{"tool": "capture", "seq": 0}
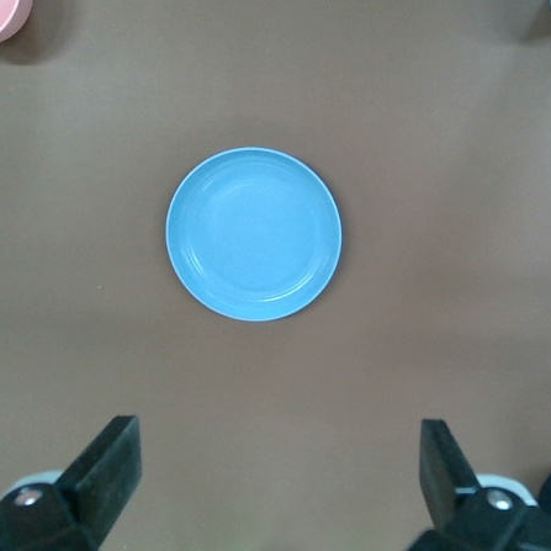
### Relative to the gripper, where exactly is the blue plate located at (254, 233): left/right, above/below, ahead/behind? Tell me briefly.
0.058 meters left, 0.041 meters up and 0.404 meters forward.

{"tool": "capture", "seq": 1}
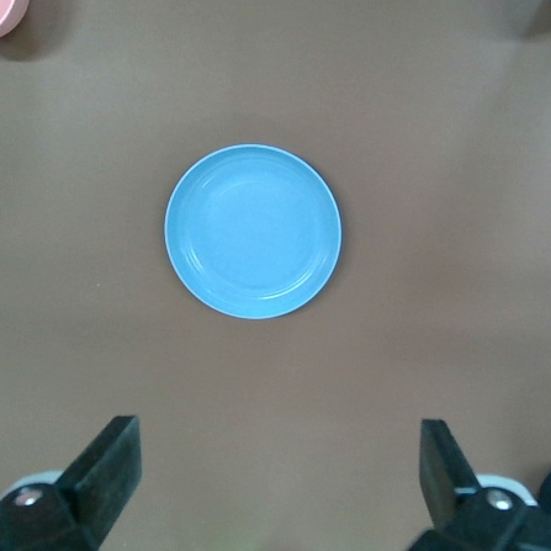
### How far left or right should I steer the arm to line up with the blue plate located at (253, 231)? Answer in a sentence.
It's 0.059 meters left.

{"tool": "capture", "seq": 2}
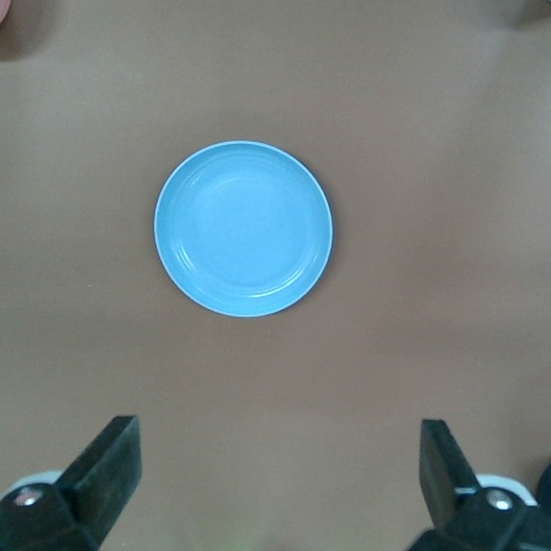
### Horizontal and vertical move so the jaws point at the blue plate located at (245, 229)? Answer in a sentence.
Adjust 0.067 meters left and 0.046 meters up.

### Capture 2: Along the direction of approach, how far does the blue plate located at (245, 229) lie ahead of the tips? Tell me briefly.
Around 0.397 meters to go.

